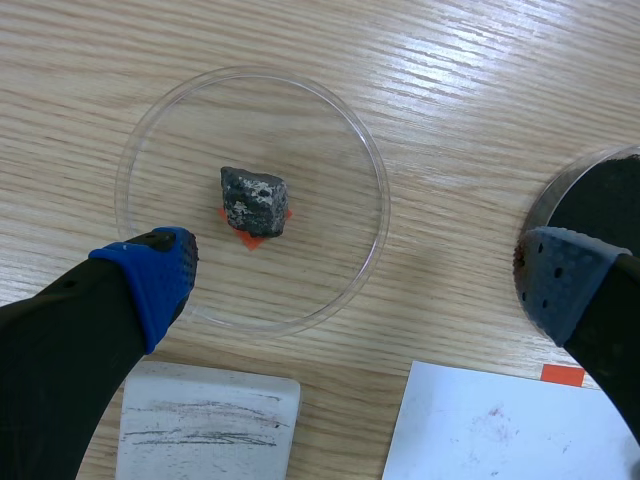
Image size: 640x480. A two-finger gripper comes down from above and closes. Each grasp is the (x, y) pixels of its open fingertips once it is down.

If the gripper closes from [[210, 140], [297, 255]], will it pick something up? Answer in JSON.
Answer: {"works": true}

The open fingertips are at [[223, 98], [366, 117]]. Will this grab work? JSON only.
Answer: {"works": false, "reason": "misses"}

